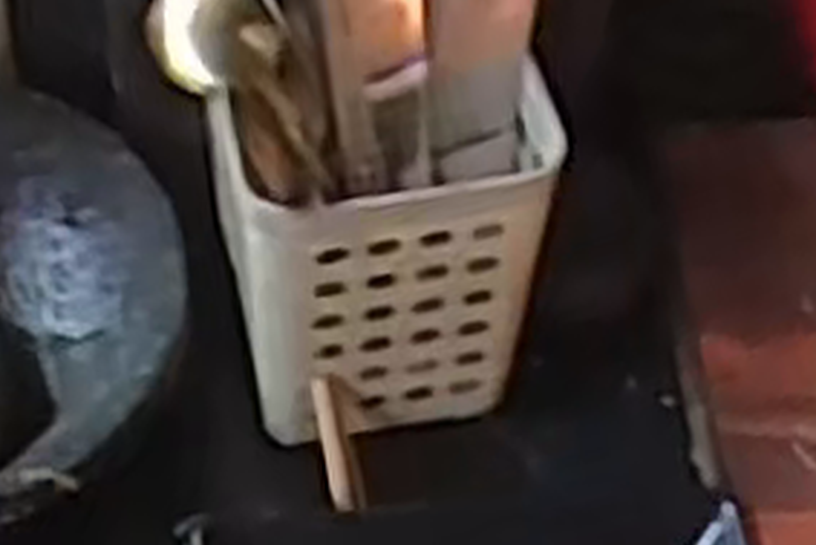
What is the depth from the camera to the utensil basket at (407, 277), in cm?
69.8
